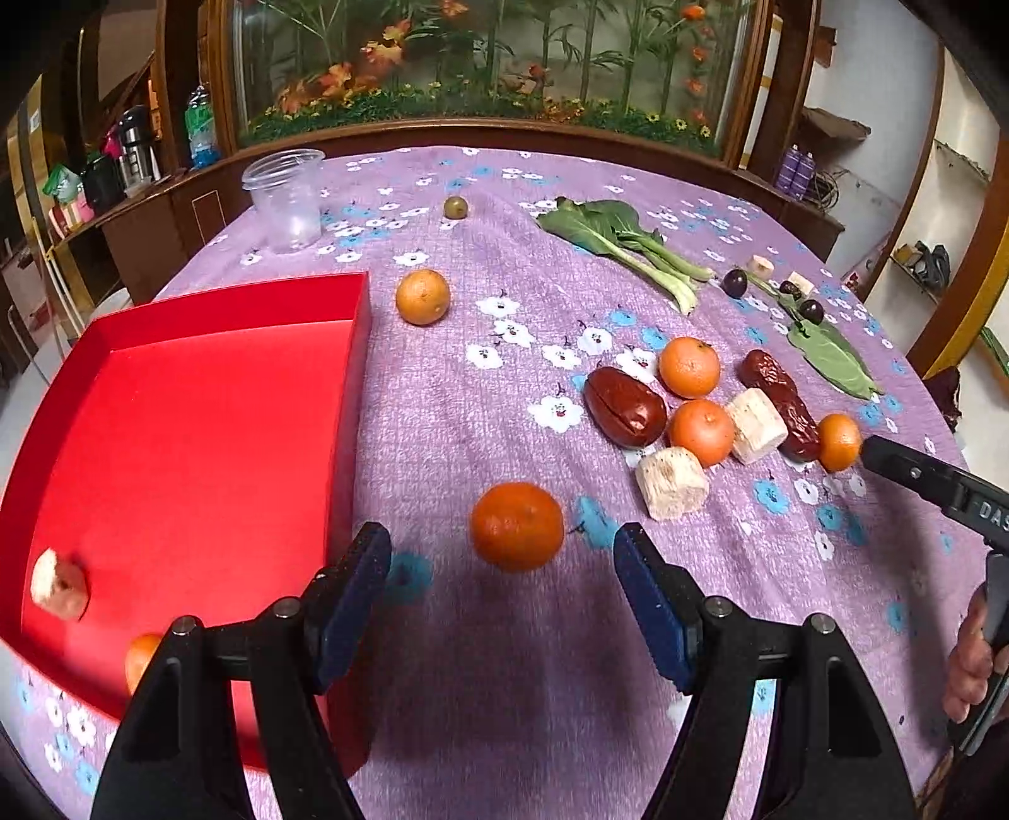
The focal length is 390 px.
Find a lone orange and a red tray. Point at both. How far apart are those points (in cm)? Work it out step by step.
Lone orange: pixel (517, 527), depth ≈ 12.8 cm
Red tray: pixel (190, 442), depth ≈ 15.4 cm
Difference in the image plane ≈ 17.1 cm
Depth difference = 15.4 - 12.8 = 2.6 cm
Straight-line distance = √(difference in the image plane² + depth difference²) = √(17.1² + 2.6²) = 17.3 cm
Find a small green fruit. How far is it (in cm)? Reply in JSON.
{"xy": [455, 207], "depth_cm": 32.8}
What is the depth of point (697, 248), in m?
0.364
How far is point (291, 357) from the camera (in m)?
0.198
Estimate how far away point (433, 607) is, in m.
0.131
